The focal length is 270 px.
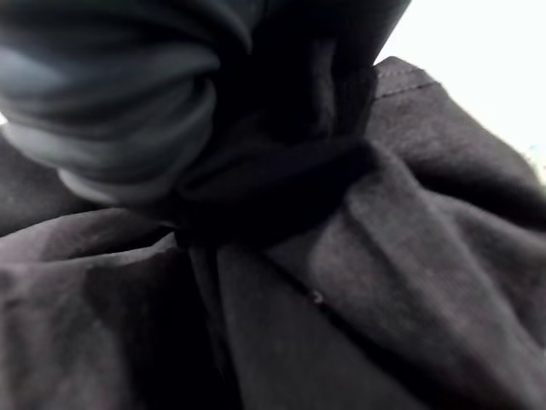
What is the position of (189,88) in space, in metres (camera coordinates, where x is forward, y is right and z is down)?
(0.063, -0.016, -0.030)

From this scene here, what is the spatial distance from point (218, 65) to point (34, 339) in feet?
0.255

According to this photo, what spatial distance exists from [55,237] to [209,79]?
2.49 inches

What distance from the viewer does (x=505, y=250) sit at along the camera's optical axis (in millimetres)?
54

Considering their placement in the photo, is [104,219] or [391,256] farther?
[104,219]

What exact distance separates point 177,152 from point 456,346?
0.067m

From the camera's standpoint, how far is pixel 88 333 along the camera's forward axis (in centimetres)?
6.8

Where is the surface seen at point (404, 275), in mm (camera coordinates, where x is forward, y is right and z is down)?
(51, 27, 11)

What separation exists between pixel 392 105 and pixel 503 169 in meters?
0.029

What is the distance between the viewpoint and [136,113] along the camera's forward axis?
0.184 ft

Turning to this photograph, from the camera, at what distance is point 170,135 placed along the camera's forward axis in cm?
6.2

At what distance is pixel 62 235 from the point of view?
0.079 m

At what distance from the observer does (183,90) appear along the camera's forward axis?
0.061m

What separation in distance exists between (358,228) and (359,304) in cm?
1.6

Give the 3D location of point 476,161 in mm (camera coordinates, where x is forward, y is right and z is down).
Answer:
(63, 51, -13)

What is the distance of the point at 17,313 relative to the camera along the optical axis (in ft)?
0.217

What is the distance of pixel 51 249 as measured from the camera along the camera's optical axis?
78mm

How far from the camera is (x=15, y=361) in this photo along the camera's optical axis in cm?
6.4

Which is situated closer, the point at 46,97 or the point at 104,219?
the point at 46,97

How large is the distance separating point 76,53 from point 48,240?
0.057 metres
